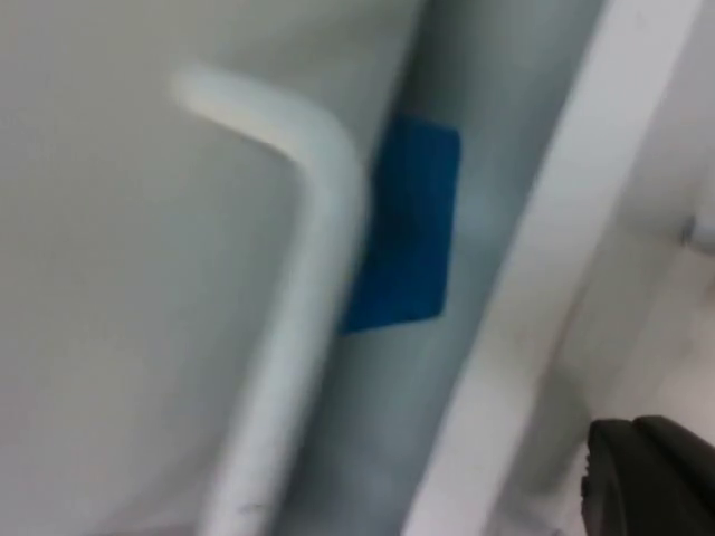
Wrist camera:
> So how far away from us is the blue block @ (408, 223) in this picture? Roughly is fine. Tell me briefly.
Close to 7 inches.
> distance from camera to the spot at (558, 102)? Roughly is fine. Tell me briefly.
Looks like 6 inches.
> Less than 3 inches from the camera: is that where the spot at (425, 369) is? (yes/no)
No.
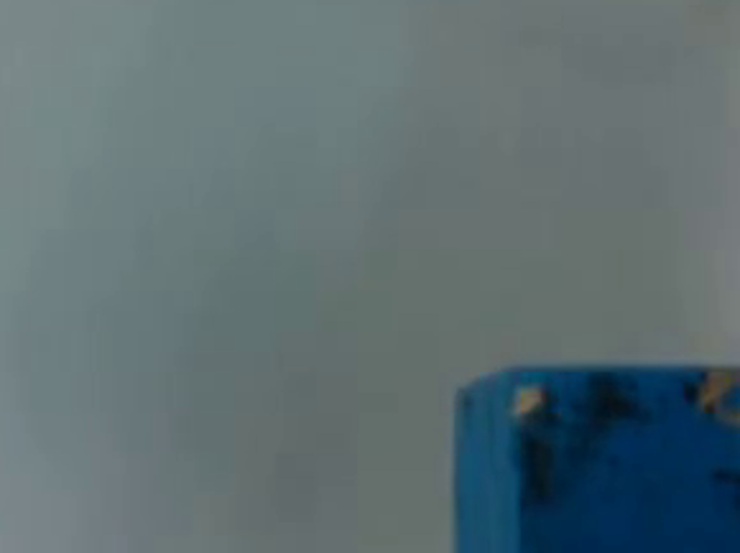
> So how far away from us is the spot at (320, 34) in this picture? Roughly is fine. Tell me briefly.
Close to 10 inches.
> distance from camera to the spot at (391, 291)? Roughly is fine. Tell me briefly.
Looks like 9 inches.
> Less than 6 inches from the camera: is that where the spot at (363, 64) is? (yes/no)
No.
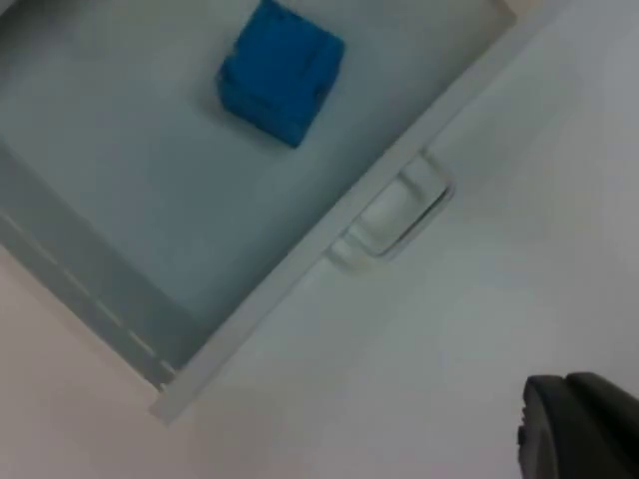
> So how far away from us is the handle @ (394, 214) in this picture? Roughly is fine. Tell me briefly.
Close to 14 inches.
> distance from camera to the block @ (281, 70)? Roughly is fine. Tell me briefly.
Looks like 13 inches.
> Less than 20 inches from the camera: is that where the spot at (125, 65) is? (yes/no)
Yes.
